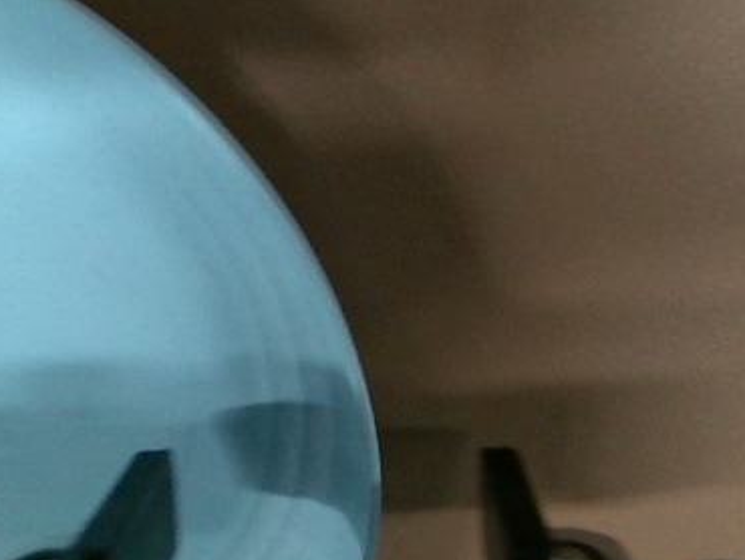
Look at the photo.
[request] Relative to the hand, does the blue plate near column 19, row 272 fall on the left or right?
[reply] left
